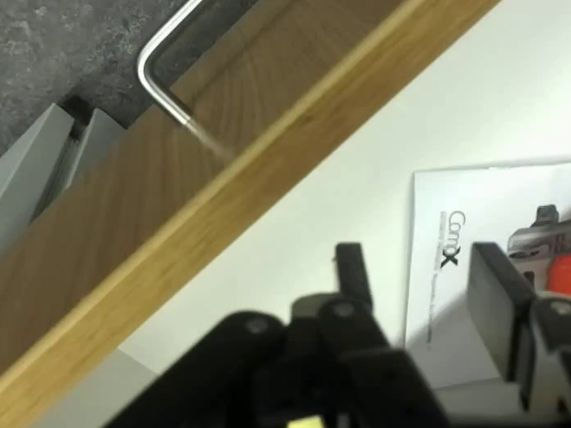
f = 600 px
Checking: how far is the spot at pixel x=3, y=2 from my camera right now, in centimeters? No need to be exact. Around 90 centimeters.
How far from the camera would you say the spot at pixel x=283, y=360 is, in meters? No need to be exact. Around 0.12 meters.
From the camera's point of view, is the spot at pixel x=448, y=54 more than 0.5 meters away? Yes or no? No.
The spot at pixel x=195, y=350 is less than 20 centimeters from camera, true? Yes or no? Yes.
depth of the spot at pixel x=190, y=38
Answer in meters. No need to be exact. Around 0.97 meters.
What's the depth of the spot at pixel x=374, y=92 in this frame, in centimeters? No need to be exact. Around 17 centimeters.
